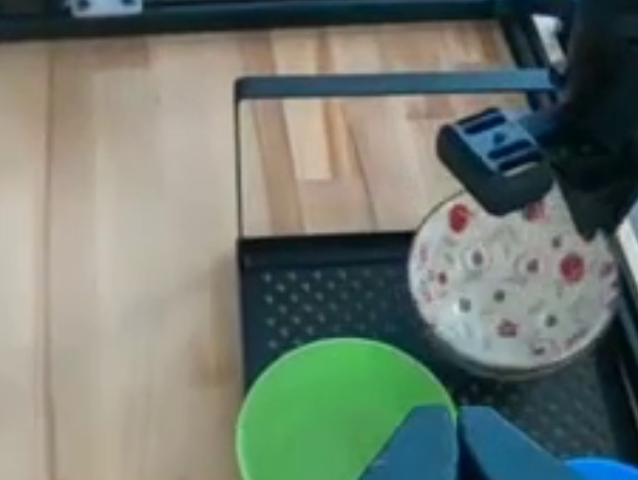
The camera sees point (466, 433) at a depth of 9.5 centimeters.
Depth comparison of point (46, 467) and point (321, 83): the farther is point (321, 83).
As the crow flies, point (46, 467) to point (185, 308) is 12.5 centimeters.
When point (185, 308) and point (86, 80) are compared by distance to the camera, the closer is point (185, 308).
